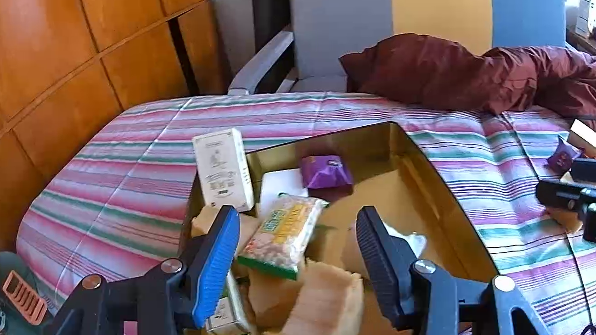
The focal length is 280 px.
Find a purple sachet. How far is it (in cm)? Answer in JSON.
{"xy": [320, 171], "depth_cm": 33.9}
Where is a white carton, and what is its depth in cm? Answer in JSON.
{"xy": [225, 181], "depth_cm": 30.6}
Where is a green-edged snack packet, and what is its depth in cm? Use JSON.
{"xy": [276, 248], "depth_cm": 23.4}
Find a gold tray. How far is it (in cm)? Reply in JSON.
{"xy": [396, 179], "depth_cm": 34.1}
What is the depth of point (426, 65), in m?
0.438
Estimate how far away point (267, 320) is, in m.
0.206
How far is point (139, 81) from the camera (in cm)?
87.2
